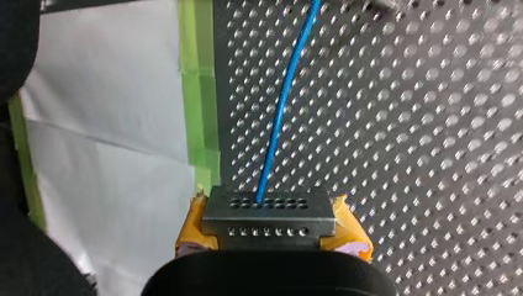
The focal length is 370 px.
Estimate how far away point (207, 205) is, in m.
0.120
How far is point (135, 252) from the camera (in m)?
0.624
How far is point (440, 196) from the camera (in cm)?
34.9
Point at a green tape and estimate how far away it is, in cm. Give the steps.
Pixel: (37, 215)
Edges: (13, 97), (39, 226)
Size in pixels = √((39 - 13)² + (226 - 97)²) = 132 px
True size ≈ 25.3 cm
Depth = focal length × true size / size in pixels = 370 × 25.3 / 132 = 70.9 cm
